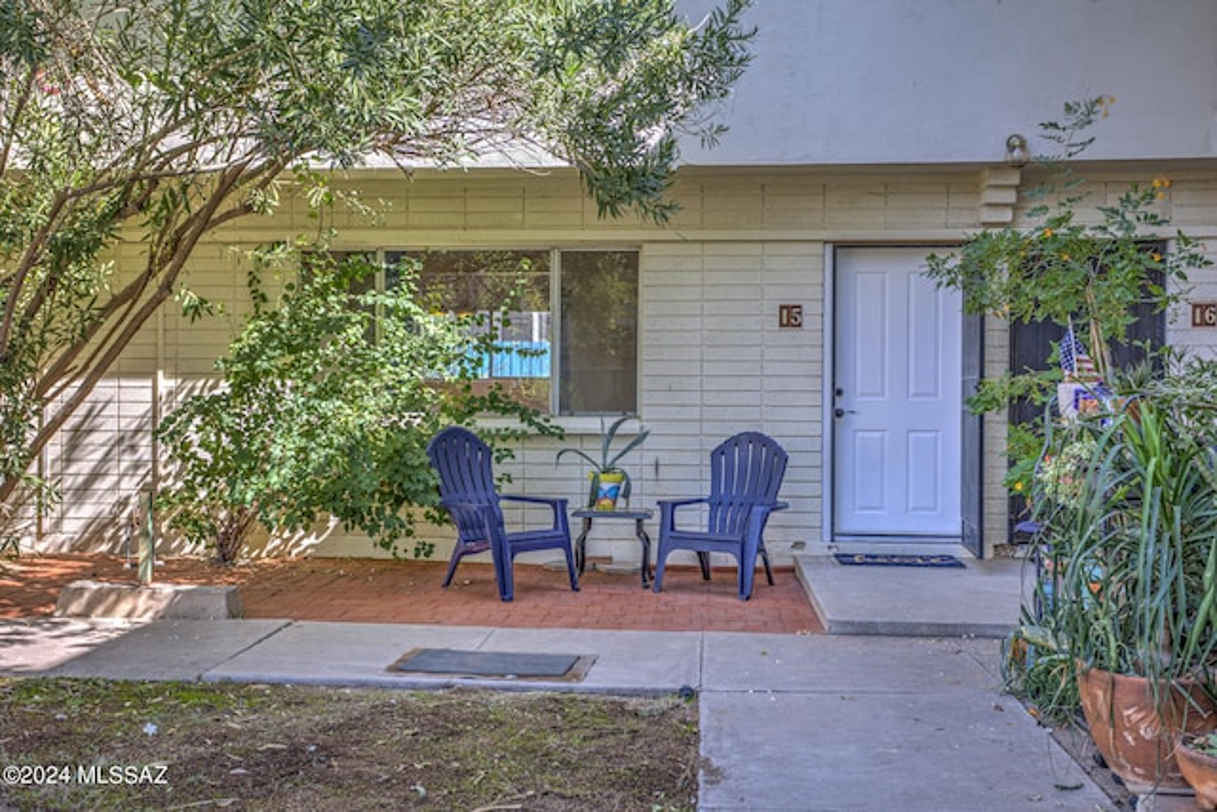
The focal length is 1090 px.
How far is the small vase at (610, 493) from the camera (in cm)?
720.3
